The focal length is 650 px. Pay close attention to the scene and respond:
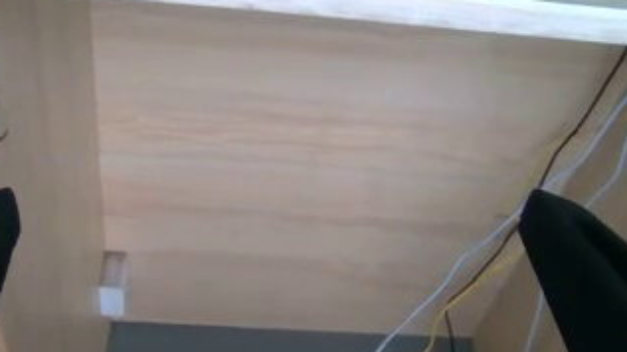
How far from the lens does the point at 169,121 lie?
0.964 metres

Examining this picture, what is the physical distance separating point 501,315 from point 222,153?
617 mm

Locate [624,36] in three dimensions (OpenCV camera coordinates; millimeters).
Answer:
(140, -63, 330)

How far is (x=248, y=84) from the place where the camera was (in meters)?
0.939

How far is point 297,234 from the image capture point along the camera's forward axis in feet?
3.757

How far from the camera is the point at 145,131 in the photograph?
0.969 m

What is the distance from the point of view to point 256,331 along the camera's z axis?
1.293m

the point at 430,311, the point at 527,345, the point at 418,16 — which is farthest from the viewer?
the point at 430,311

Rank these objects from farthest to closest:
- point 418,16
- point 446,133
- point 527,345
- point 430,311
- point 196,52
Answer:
1. point 430,311
2. point 527,345
3. point 446,133
4. point 196,52
5. point 418,16

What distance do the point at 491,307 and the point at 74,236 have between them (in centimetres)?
82.4

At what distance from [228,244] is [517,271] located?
517mm

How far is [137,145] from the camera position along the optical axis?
3.230ft

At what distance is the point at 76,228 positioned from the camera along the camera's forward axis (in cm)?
80.8

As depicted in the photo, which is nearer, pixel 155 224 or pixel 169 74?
pixel 169 74

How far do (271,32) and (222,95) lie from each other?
11.7 centimetres

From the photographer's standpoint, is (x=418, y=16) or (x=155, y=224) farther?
(x=155, y=224)

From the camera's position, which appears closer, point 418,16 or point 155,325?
point 418,16

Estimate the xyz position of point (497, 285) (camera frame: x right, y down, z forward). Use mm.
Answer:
(336, 204, 1266)

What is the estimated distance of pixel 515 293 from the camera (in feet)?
4.019

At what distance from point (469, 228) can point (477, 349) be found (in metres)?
0.300

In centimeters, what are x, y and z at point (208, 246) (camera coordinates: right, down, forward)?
(-18.2, 12.2, 114.2)

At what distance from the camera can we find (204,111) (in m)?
0.960

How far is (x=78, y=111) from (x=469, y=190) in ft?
2.086
